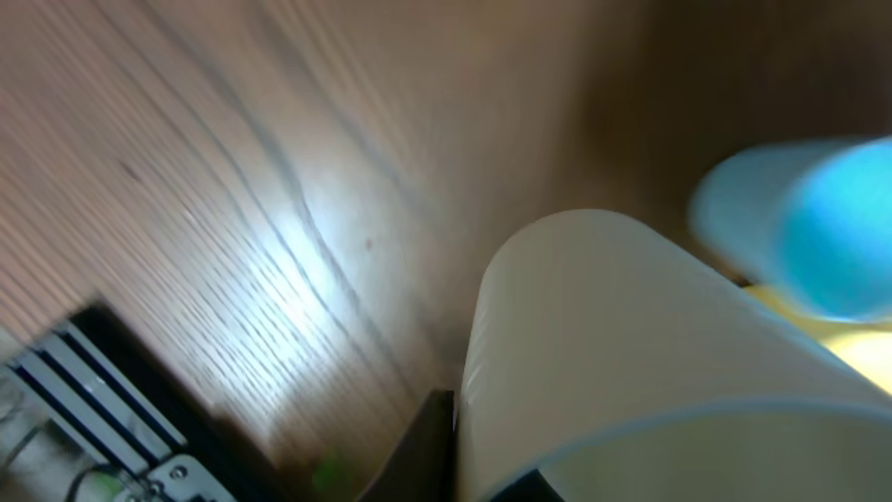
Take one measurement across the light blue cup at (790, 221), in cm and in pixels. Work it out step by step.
True span ≈ 7.6 cm
Endpoints: (790, 144), (790, 300)
Span in pixels = 300 - 144 = 156 px
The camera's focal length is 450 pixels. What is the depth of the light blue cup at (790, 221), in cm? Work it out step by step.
Depth = focal length * true span / span in pixels = 450 * 7.6 / 156 = 21.9 cm
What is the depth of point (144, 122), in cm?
26.0
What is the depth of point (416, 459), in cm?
6.4
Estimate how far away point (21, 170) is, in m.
0.27
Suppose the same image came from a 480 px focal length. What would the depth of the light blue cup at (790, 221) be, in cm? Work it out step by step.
Depth = focal length * true span / span in pixels = 480 * 7.6 / 156 = 23.4 cm
